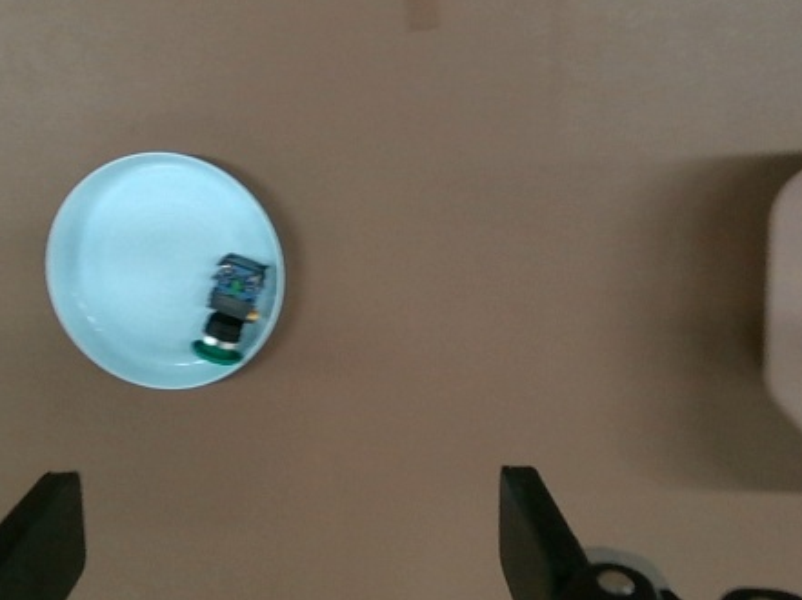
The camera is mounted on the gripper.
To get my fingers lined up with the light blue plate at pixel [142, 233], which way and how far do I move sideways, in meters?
0.144 m left.
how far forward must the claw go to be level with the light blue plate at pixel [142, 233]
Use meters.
About 0.387 m, forward only.
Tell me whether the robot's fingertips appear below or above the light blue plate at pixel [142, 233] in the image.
In the image, the robot's fingertips are below the light blue plate at pixel [142, 233].
